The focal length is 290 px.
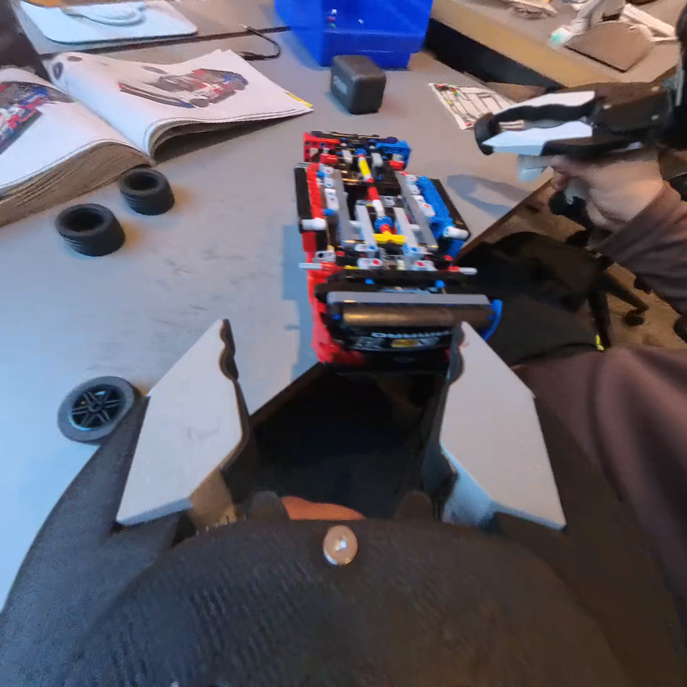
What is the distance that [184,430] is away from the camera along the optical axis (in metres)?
0.075

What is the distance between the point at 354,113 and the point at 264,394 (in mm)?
460

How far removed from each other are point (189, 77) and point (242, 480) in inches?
22.66

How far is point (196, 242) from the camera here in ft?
0.917

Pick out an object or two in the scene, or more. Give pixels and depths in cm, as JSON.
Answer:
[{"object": "dark brown sleeve", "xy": [613, 446], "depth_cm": 19.7}, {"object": "model car", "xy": [375, 230], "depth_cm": 23.0}]

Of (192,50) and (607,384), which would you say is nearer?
(607,384)

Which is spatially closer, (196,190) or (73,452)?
(73,452)

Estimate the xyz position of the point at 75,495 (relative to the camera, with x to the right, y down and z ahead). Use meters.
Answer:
(-0.056, 0.032, 0.060)

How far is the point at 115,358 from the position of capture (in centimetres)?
21.4

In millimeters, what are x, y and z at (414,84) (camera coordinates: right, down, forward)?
(132, -481, 536)

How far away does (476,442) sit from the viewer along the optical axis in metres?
0.072

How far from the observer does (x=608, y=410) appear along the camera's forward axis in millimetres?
211

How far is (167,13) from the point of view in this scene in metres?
0.515

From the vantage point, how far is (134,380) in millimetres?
209

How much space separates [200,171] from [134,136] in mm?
69

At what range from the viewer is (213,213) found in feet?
0.990

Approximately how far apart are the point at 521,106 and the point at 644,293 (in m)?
1.597

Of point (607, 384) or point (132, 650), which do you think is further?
point (607, 384)
